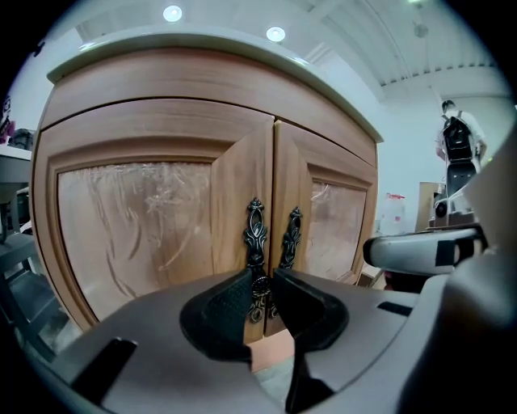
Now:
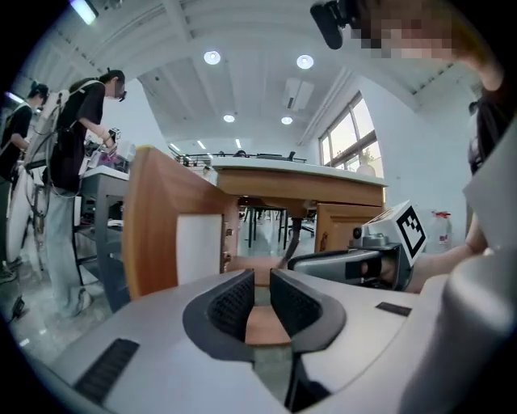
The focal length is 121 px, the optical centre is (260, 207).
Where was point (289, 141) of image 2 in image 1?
hidden
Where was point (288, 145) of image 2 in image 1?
hidden
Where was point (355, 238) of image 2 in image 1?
moved
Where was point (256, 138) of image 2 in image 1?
hidden
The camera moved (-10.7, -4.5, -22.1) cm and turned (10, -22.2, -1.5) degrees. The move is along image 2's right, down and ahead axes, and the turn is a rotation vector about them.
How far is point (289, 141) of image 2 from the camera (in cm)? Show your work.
In image 1: hidden, so can't triangulate
Estimated depth: about 660.7 cm
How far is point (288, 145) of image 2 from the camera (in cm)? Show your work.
In image 1: hidden, so can't triangulate
Estimated depth: about 675.5 cm
